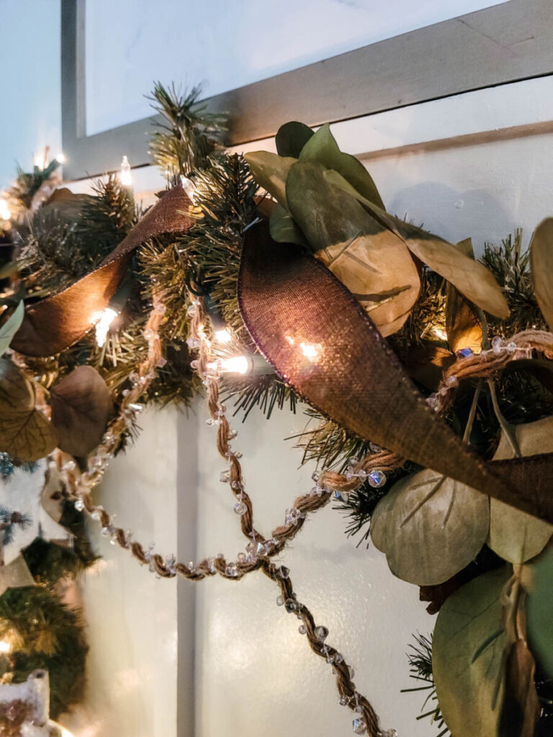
Next: the brown burlap ribbon located at (96,283) or the magnolia leaf located at (438,255), which is closer to the camera?
Answer: the magnolia leaf
So how far away from us is the dried brown leaf located at (81,409) in this picture?
Answer: 0.694 m
Please report the distance between the lens and the round green leaf located at (430,527).
Answer: 0.496 m
